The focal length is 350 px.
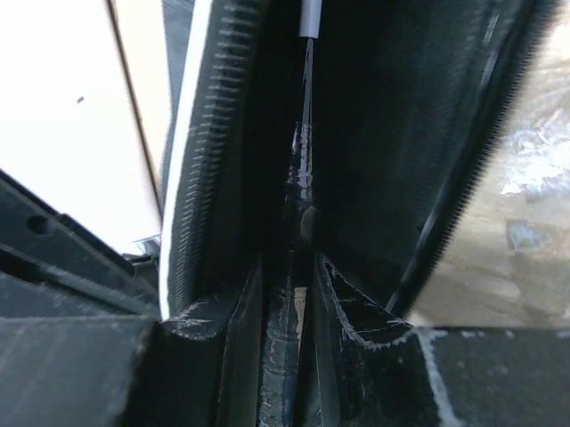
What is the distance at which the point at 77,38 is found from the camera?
47.1 cm

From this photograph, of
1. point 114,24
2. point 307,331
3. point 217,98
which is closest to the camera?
point 217,98

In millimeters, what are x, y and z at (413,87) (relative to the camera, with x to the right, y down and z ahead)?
(40, -44, 116)

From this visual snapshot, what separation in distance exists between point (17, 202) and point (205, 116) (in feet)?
0.311

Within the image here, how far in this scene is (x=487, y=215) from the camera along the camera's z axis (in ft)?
0.347

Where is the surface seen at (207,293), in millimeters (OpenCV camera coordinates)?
(-25, 22, 105)

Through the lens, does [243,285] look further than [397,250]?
No

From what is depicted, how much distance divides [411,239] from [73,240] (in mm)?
127

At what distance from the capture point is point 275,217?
5.29 inches

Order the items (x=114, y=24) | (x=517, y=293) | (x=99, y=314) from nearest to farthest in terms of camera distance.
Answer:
(x=517, y=293)
(x=99, y=314)
(x=114, y=24)

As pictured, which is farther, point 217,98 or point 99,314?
point 99,314

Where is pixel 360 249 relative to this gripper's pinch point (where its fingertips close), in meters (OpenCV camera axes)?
(0.030, -0.005, 0.000)

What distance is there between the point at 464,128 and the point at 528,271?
4.6 cm

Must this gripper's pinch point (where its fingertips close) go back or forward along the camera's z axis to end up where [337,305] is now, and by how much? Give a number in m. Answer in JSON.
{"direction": "back", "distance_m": 0.061}

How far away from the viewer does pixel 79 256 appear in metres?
0.129

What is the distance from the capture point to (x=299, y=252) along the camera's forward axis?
0.137 meters

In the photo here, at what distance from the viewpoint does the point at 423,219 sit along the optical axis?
0.124 metres

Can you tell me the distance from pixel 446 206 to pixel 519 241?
24 millimetres

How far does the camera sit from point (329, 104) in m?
0.140

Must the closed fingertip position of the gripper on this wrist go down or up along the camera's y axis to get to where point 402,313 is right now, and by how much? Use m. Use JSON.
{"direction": "down", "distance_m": 0.021}

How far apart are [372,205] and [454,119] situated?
45mm

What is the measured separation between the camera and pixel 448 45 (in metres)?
0.103

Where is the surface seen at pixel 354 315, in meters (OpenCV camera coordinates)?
(0.014, 0.022, 0.081)

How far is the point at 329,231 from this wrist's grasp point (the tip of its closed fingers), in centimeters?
2.3

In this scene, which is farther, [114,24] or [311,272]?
[114,24]

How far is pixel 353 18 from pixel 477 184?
0.073m

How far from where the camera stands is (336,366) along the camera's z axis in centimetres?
7.8
